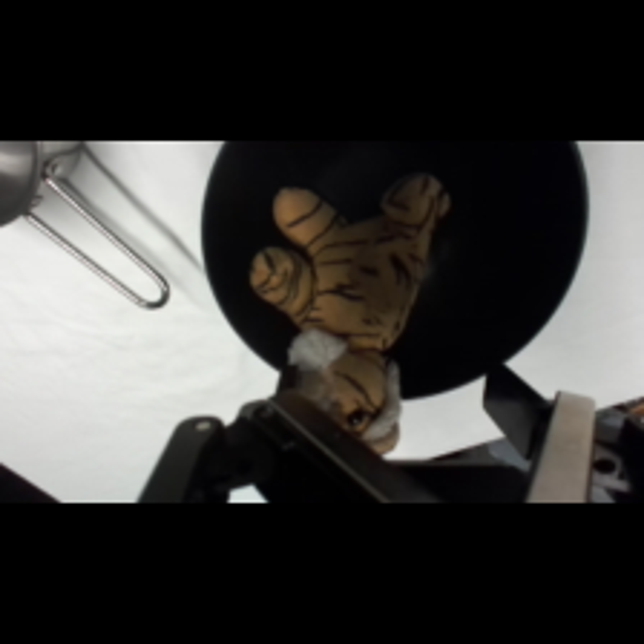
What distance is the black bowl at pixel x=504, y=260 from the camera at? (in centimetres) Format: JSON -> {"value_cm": 19.4}
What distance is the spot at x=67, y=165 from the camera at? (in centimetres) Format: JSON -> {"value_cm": 20.4}
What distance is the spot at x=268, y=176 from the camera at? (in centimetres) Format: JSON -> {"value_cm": 18.1}
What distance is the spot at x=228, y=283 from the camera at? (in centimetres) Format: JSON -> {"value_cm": 18.3}
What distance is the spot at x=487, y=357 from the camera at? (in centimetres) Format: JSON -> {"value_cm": 19.7}
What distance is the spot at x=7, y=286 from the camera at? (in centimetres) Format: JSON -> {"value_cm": 27.0}
